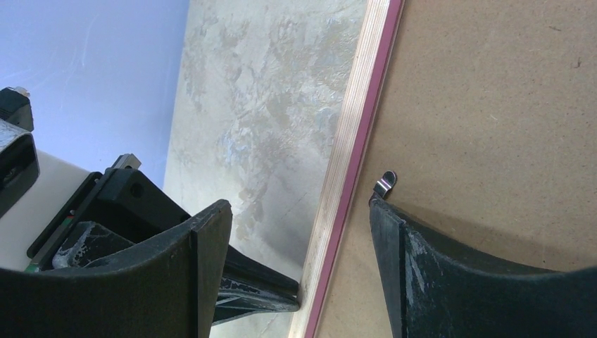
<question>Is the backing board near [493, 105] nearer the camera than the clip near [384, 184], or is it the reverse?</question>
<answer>Should be the backing board.</answer>
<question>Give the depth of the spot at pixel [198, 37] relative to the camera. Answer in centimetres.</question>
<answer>About 39.5 centimetres.</answer>
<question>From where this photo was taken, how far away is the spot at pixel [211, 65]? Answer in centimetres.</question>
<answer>35.5 centimetres.</answer>
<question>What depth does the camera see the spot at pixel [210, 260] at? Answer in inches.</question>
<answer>I'd say 4.5 inches.</answer>
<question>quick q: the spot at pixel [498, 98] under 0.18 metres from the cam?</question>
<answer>Yes</answer>
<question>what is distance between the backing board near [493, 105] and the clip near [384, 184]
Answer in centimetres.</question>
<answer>Close to 6.0 centimetres.</answer>
